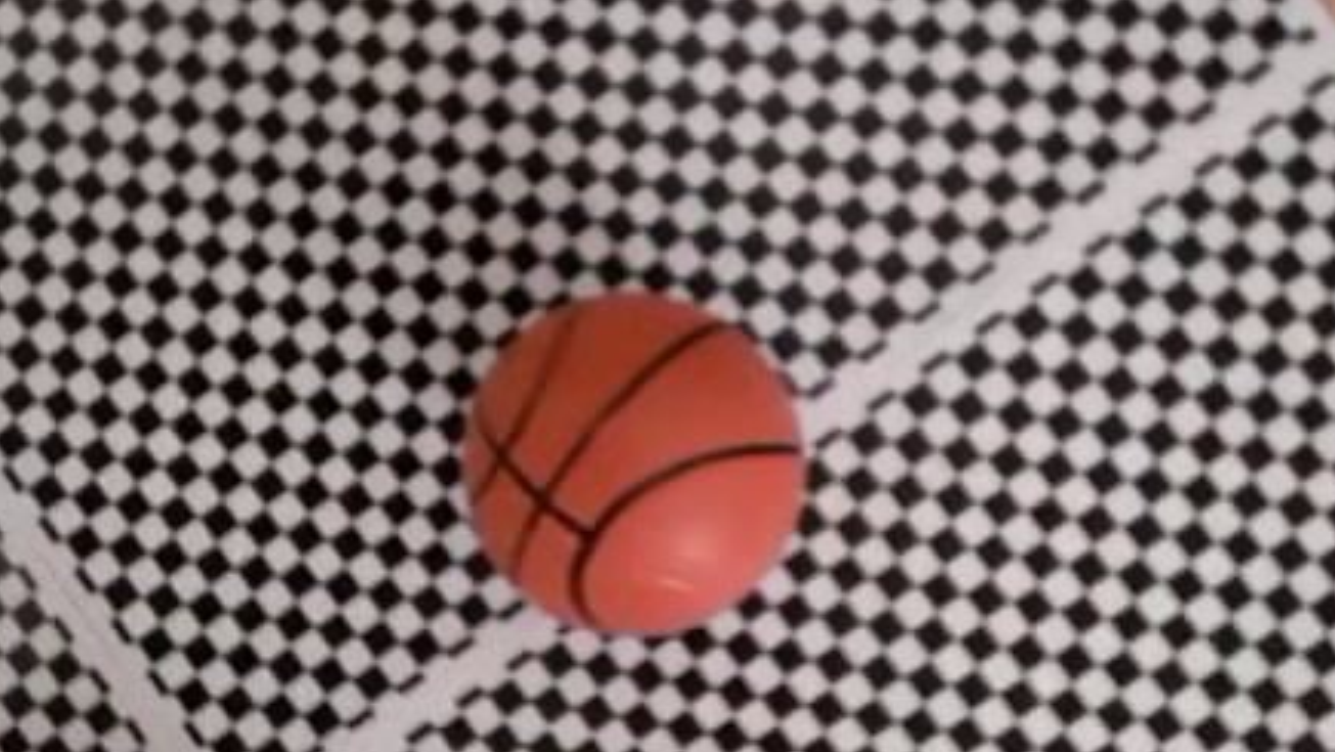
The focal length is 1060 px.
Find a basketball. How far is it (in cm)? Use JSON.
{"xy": [636, 455], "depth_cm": 17.0}
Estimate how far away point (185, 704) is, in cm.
23.0
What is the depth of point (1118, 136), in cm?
21.5
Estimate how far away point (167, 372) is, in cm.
22.4
